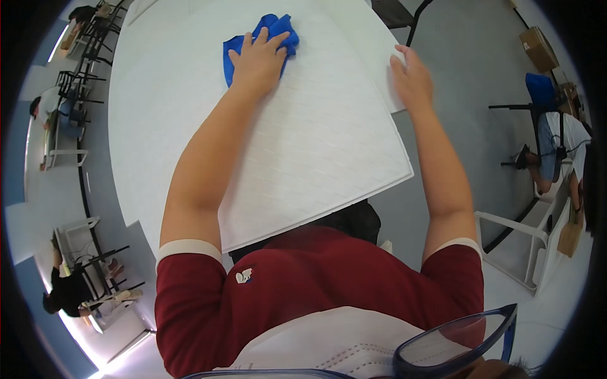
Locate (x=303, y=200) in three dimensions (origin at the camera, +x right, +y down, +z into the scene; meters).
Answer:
(0.004, 0.019, 0.304)

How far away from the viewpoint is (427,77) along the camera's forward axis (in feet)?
0.759

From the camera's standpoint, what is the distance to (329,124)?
0.289 meters

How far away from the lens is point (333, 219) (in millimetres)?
461

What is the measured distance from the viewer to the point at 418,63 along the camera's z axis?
0.730 feet

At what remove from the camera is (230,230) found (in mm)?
322

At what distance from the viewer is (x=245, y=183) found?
0.309 m

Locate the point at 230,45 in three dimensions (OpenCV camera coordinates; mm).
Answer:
(-135, -272, 278)

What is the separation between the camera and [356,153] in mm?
290

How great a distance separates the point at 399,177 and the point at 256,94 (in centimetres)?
25.2

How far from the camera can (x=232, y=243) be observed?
326 mm

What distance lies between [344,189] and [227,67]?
0.298m

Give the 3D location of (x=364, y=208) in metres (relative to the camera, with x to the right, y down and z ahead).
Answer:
(0.174, 0.057, 0.511)

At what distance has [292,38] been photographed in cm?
25.6

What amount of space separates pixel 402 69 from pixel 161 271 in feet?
1.455
